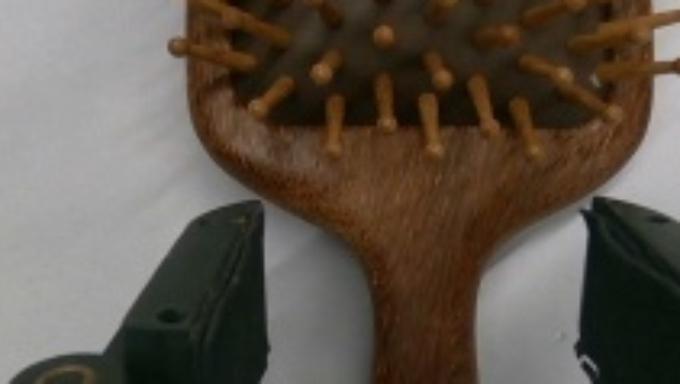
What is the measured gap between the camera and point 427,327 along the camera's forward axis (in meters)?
0.112

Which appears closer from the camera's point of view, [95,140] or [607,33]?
[607,33]

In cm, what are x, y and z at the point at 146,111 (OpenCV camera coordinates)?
(-3.7, -1.5, 13.6)

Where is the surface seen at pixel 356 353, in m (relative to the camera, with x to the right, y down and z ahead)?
(0.003, 0.030, 0.127)

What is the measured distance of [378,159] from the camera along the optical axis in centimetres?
11.8

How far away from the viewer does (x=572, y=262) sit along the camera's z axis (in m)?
0.131

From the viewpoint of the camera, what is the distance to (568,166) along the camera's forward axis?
0.372ft

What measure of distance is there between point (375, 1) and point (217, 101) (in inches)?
1.45

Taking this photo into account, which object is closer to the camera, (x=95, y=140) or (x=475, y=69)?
(x=475, y=69)

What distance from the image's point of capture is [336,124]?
11.1cm

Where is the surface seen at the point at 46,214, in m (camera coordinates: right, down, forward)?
(-0.055, 0.004, 0.132)

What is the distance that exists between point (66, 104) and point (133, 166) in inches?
0.72

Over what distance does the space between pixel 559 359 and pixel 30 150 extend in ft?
0.350

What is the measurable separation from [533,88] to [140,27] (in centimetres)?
7.7

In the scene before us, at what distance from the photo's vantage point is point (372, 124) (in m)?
0.117

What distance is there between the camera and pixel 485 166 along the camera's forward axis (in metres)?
0.117

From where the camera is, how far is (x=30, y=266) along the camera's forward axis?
0.427 ft

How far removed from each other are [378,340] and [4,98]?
0.281 feet

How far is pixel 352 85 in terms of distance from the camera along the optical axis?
0.107 m

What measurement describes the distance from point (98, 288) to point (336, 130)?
5.5cm
